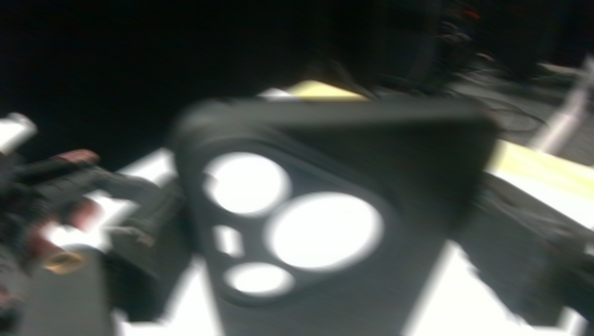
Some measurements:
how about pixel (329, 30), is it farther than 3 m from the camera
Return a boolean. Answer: False
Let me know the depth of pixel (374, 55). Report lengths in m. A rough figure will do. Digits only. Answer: 1.4
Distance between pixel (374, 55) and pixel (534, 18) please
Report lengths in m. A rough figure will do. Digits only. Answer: 0.7
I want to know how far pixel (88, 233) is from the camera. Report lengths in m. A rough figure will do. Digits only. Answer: 0.4
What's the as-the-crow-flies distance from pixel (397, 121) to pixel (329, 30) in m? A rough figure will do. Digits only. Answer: 1.5
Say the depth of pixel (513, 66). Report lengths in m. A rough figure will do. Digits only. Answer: 1.5
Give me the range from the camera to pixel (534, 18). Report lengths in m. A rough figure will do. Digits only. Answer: 1.3
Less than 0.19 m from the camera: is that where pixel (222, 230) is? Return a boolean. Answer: True
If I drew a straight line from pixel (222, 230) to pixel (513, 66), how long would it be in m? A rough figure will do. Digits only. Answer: 1.9
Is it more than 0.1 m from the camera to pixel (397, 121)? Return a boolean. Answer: False
